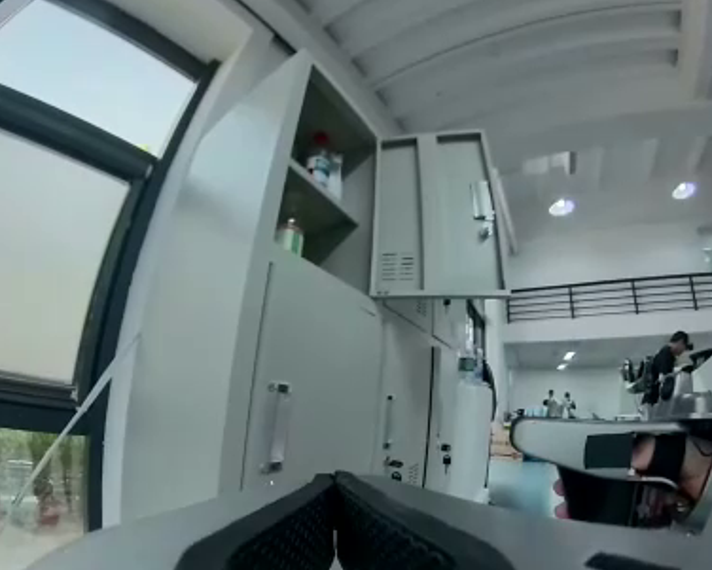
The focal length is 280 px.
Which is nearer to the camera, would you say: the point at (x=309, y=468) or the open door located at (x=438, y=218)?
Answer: the point at (x=309, y=468)
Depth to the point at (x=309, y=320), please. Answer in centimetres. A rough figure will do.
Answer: 39 centimetres
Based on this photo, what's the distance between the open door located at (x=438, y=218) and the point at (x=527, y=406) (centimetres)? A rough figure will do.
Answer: 636 centimetres
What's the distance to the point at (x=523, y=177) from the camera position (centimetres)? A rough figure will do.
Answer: 490 centimetres
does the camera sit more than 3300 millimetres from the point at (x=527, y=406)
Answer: yep
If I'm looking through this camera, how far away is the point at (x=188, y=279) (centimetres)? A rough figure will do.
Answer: 42 centimetres
